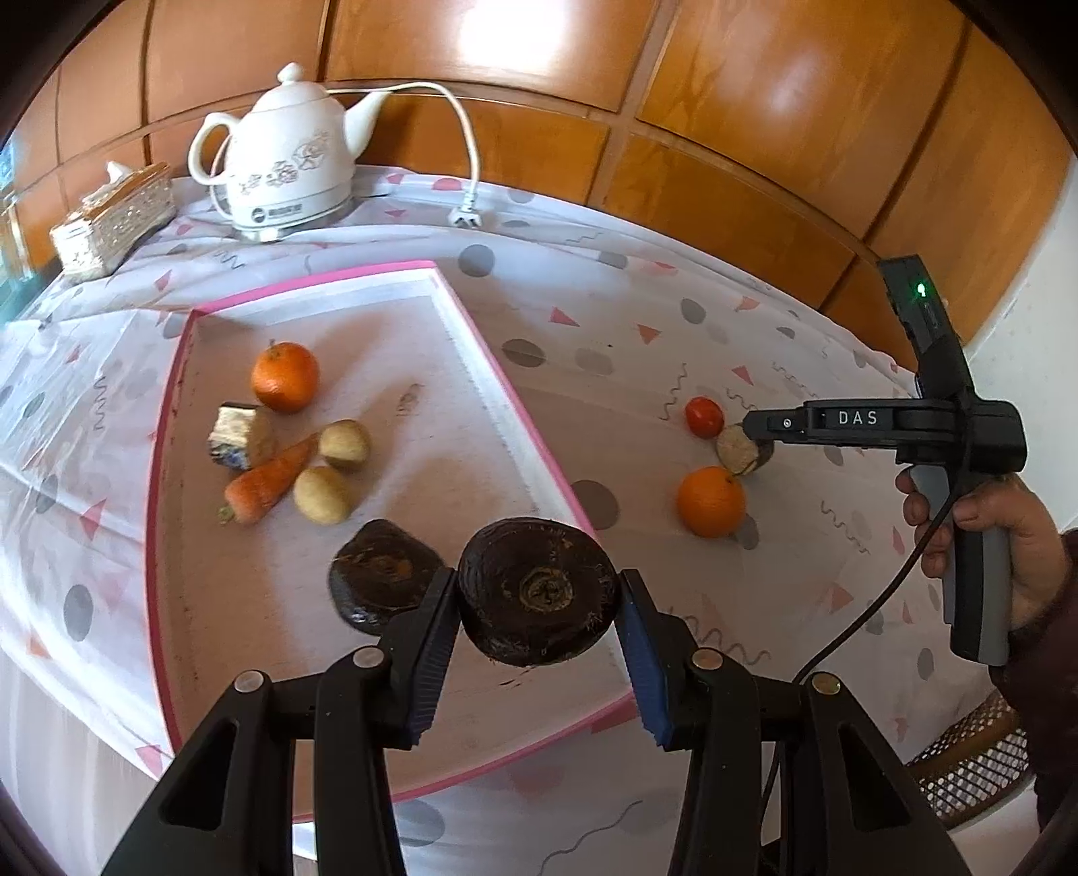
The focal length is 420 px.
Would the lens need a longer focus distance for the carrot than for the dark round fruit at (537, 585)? yes
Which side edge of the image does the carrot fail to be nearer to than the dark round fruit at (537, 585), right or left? right
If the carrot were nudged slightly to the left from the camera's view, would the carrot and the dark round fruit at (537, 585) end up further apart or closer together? further apart
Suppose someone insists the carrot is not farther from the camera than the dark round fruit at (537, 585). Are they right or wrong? wrong
